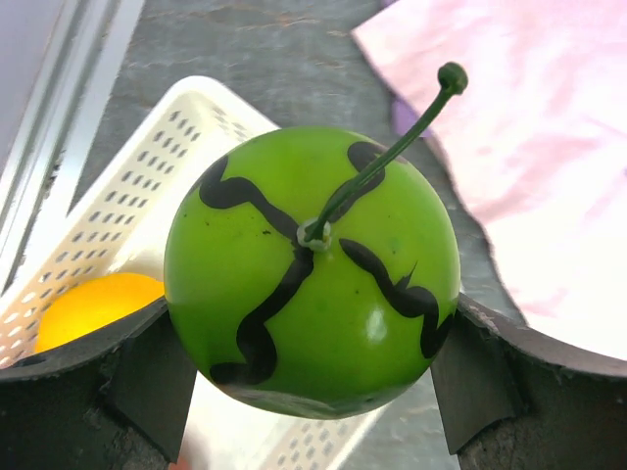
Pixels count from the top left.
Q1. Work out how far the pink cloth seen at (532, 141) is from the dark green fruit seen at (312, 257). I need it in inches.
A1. 11.6 in

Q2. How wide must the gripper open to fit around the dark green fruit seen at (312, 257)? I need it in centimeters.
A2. 7.1 cm

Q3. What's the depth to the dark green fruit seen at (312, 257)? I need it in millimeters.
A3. 76 mm

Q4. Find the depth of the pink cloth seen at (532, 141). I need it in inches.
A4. 11.9 in

